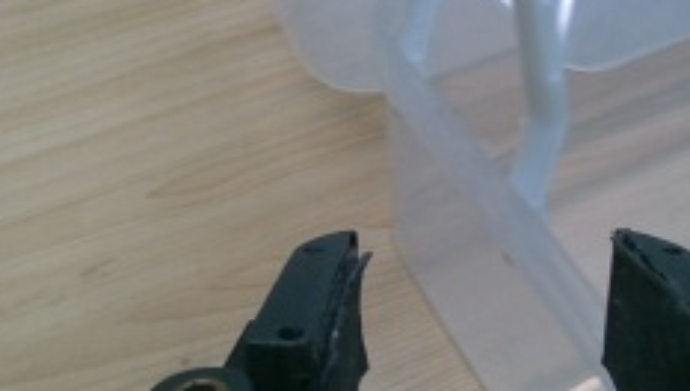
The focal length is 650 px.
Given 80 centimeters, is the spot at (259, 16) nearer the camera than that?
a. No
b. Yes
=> b
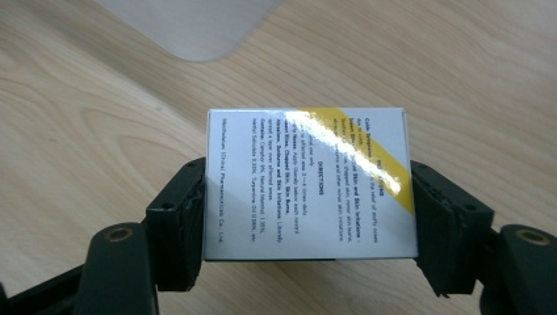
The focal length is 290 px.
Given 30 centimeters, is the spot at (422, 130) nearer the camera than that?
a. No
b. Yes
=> b
